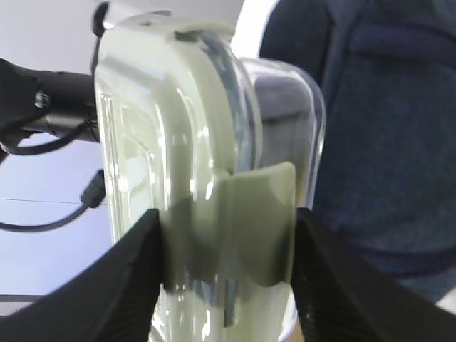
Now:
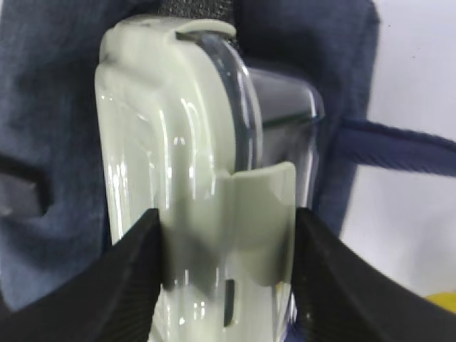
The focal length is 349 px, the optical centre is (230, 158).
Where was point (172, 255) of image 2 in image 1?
moved
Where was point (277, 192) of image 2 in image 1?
moved
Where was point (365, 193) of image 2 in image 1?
out of view
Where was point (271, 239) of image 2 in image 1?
moved
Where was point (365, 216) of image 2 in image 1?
out of view
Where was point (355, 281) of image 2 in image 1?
on the gripper
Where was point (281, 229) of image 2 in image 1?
moved
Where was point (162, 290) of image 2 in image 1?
moved
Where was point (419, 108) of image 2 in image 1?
out of view
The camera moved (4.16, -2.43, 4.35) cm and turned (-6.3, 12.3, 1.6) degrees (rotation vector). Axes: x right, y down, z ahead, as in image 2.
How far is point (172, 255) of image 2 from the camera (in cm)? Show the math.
In image 1: it moved, so can't triangulate
Depth by eye ~ 10.3 cm
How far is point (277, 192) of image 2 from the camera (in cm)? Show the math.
In image 1: it moved, so can't triangulate
Depth by eye ~ 9.5 cm
